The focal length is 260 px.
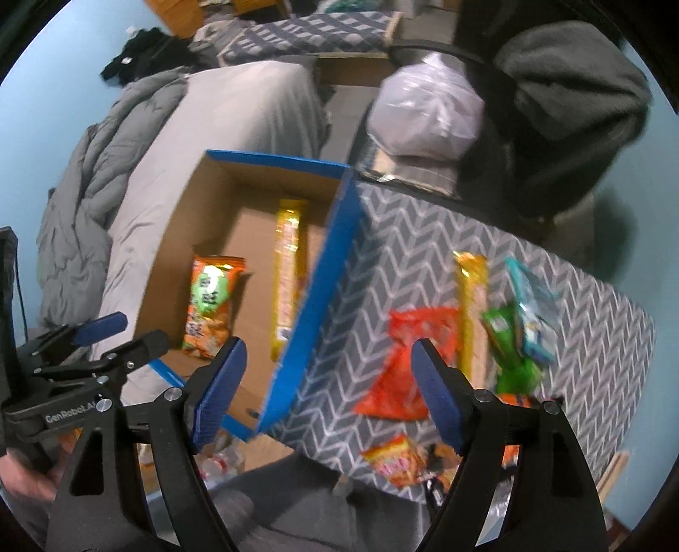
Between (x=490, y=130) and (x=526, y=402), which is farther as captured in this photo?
(x=490, y=130)

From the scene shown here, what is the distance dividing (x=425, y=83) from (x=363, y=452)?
643 millimetres

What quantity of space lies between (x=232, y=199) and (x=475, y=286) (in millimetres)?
361

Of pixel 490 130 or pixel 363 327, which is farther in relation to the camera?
pixel 490 130

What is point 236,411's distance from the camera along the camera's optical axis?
253 mm

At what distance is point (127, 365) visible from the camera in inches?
4.09

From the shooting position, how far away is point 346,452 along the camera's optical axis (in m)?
0.277

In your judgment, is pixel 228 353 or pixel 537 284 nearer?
pixel 228 353

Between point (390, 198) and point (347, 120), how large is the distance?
1089mm

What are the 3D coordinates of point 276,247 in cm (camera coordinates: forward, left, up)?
(32.5, 6.6, 3.5)

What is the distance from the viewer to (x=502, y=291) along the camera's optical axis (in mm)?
271

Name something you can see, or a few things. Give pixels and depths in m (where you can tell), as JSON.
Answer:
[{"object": "red packet", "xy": [408, 361]}, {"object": "green packet", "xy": [507, 340], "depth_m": 0.217}, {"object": "grey patterned cloth", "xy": [425, 238], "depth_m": 0.308}]

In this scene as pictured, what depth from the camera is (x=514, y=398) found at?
0.218 m

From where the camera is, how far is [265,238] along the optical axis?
36.3 centimetres

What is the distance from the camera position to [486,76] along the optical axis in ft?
1.423

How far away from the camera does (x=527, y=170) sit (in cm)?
35.4

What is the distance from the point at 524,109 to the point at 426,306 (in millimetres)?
373

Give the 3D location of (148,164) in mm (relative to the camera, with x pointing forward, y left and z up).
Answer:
(879, 799, 490)
